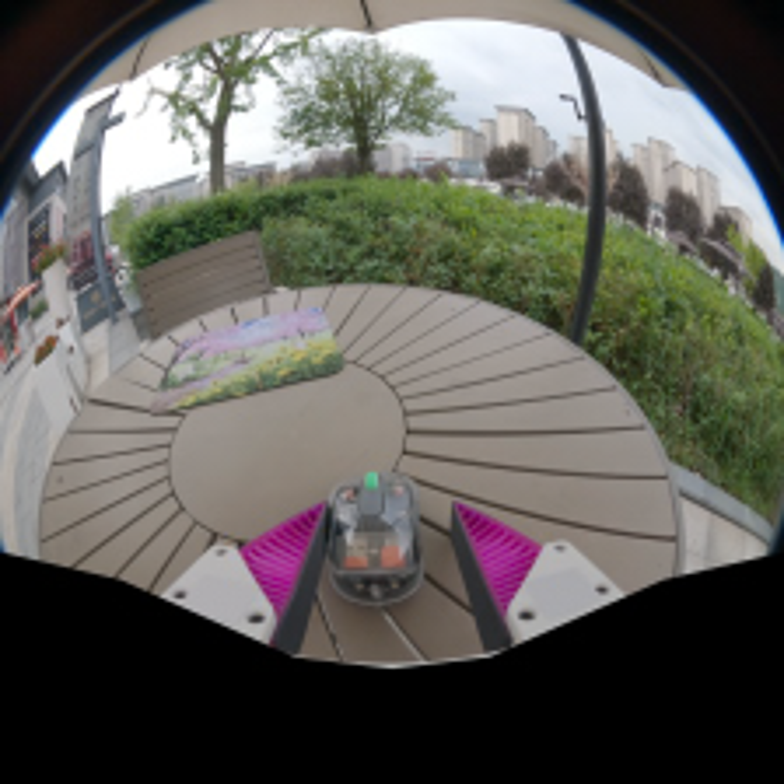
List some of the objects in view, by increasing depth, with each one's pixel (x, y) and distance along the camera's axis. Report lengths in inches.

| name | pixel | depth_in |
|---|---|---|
| colorful floral placemat | [288, 348] | 16.0 |
| brown wooden chair | [173, 292] | 32.3 |

